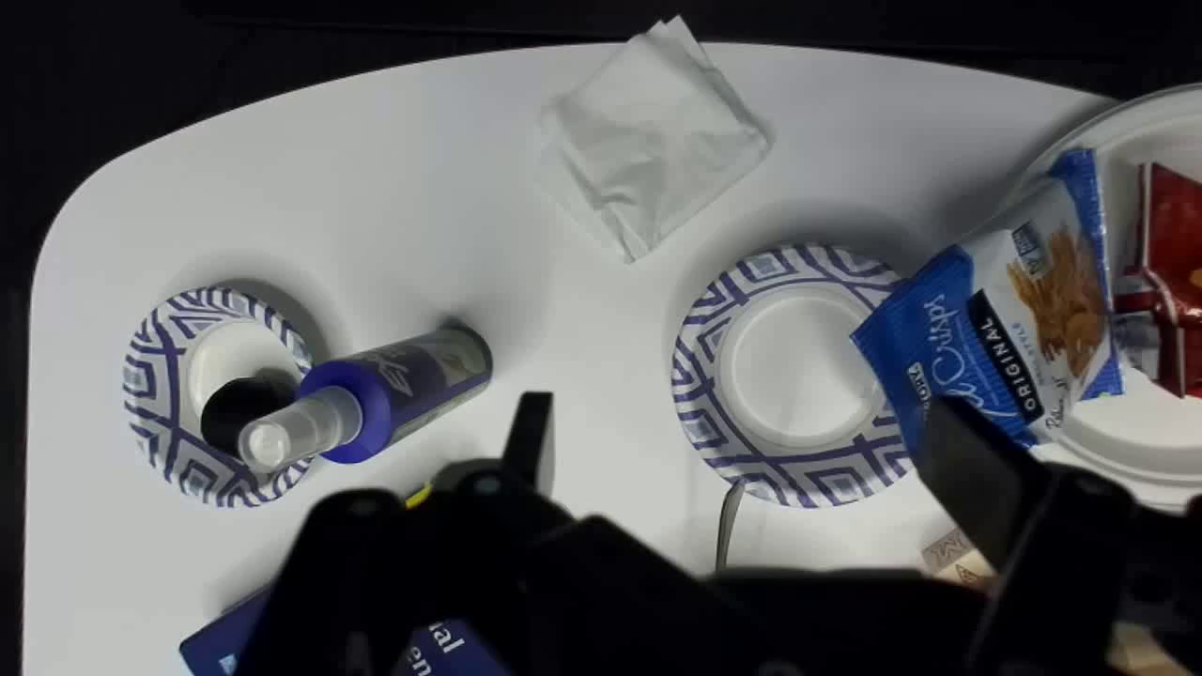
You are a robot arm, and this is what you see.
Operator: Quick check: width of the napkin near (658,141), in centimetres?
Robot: Around 12.2 cm, I'd say.
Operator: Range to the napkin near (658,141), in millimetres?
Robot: 413 mm or so.
